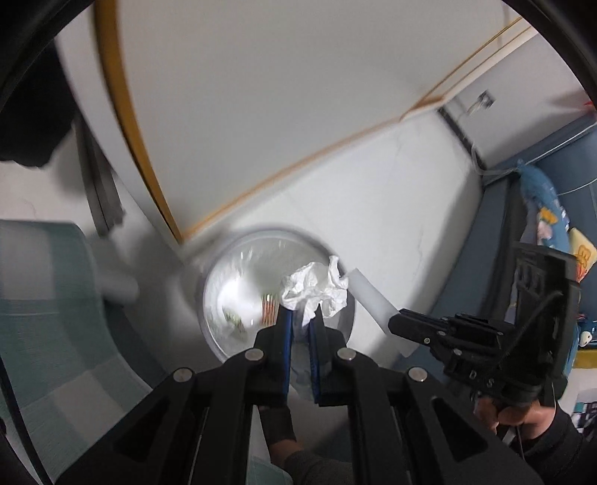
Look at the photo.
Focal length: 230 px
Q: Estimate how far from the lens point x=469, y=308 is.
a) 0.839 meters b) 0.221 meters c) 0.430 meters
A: c
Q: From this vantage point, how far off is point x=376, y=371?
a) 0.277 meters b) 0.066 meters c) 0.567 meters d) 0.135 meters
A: b
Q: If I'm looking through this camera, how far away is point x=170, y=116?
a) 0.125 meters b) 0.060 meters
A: a
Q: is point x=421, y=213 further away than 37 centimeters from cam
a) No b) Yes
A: b
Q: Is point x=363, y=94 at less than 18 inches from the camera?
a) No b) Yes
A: b
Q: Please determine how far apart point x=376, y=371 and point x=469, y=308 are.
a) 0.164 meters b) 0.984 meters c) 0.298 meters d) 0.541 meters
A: d
